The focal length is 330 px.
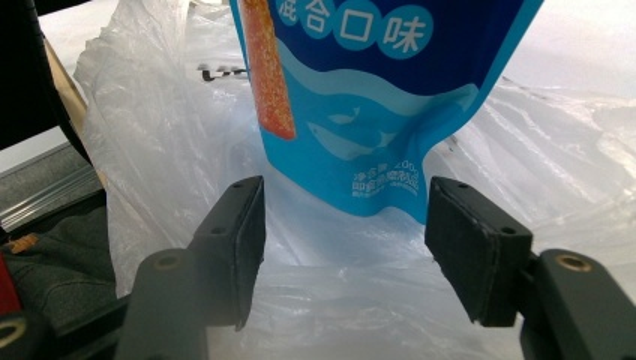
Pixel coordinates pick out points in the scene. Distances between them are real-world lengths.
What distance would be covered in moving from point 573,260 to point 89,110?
1.092 feet

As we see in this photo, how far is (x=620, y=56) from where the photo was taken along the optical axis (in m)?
0.248

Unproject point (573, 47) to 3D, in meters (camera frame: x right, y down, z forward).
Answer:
(0.208, -0.107, 0.262)

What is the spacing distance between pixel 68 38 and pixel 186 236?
37.1 centimetres

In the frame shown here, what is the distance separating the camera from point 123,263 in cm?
18.2

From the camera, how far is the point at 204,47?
12.64 inches

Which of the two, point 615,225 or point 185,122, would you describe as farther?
point 185,122

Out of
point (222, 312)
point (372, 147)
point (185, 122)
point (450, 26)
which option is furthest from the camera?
point (185, 122)

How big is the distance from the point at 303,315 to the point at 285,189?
73 mm

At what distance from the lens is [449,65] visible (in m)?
0.104

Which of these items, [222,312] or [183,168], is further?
[183,168]

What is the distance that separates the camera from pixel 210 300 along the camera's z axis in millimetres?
72

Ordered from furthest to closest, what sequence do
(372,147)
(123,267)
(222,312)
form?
1. (123,267)
2. (372,147)
3. (222,312)

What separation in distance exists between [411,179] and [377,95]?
0.052 metres

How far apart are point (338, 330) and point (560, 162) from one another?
0.520ft

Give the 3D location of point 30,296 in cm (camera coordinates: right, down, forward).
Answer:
(-21.2, 8.7, 24.0)

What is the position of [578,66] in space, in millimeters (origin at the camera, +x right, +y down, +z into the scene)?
(198, -85, 245)

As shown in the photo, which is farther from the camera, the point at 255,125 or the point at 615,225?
the point at 255,125

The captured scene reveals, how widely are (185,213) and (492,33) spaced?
0.176m

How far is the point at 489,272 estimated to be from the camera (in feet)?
0.235

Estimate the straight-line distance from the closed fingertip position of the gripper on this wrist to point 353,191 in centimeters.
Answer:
5.1

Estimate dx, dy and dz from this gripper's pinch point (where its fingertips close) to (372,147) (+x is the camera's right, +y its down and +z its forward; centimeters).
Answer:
(1.5, -2.0, 2.7)

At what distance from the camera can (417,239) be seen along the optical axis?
160 mm

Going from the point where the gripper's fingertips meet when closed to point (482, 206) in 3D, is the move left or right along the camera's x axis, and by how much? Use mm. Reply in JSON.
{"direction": "right", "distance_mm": 33}

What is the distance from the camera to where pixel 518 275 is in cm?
7.0

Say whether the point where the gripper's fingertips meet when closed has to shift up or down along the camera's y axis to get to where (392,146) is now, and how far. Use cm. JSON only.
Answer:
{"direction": "up", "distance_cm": 2.1}

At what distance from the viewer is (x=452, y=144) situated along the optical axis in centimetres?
20.5
